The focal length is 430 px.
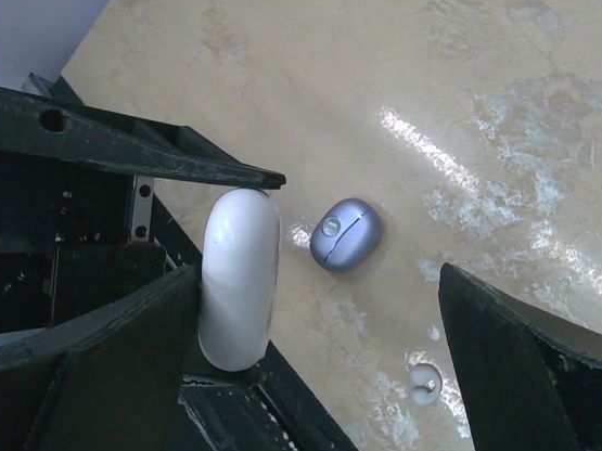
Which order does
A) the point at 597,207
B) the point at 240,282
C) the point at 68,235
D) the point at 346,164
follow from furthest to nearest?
the point at 346,164 → the point at 597,207 → the point at 68,235 → the point at 240,282

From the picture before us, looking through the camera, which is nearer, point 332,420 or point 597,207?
point 597,207

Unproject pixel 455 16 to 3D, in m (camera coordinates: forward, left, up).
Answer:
(0.349, -0.129, 0.176)

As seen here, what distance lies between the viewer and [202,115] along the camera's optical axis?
1.514ft

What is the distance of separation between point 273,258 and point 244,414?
27.6 centimetres

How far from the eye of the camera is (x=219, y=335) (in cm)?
14.4

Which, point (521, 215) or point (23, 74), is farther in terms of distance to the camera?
point (23, 74)

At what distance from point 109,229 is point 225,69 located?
0.31m

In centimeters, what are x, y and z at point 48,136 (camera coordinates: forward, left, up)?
(14.9, 8.6, 3.1)

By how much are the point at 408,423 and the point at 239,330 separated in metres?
0.23

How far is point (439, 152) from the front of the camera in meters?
0.34

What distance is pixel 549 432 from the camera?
74 mm

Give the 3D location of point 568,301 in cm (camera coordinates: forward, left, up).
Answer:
(27.9, -18.2, -5.2)

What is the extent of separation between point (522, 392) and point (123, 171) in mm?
139

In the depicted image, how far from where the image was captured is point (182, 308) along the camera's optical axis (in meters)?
0.13

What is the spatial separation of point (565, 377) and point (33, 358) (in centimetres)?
8.8

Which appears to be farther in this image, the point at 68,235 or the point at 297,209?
the point at 297,209

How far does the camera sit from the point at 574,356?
70 millimetres

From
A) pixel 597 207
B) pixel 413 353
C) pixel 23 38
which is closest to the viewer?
pixel 597 207

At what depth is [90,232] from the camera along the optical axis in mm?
192

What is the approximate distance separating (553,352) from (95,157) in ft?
0.48

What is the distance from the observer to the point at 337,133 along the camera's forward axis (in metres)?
0.38

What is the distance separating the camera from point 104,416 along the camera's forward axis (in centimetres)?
8.5
